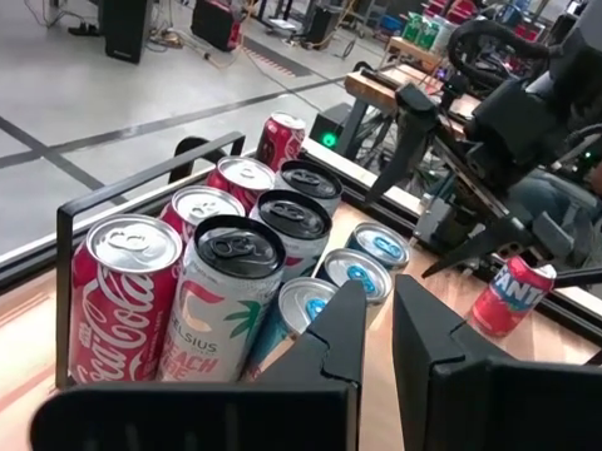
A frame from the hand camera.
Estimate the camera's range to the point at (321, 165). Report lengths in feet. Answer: 2.7 feet.
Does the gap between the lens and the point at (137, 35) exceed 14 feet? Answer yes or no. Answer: No.
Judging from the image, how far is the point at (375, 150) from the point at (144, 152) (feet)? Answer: 4.8 feet.
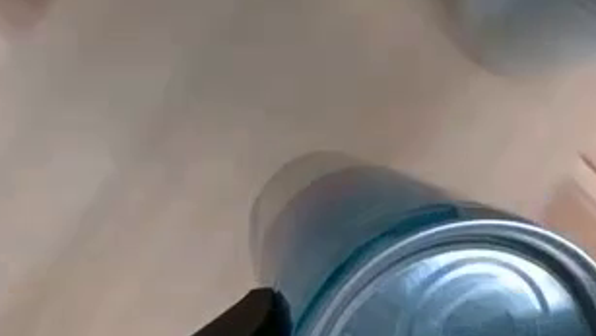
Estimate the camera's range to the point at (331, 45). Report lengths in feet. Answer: 0.8 feet.
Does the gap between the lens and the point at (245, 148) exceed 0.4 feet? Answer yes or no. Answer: Yes.
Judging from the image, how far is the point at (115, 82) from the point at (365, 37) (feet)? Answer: 0.3 feet.
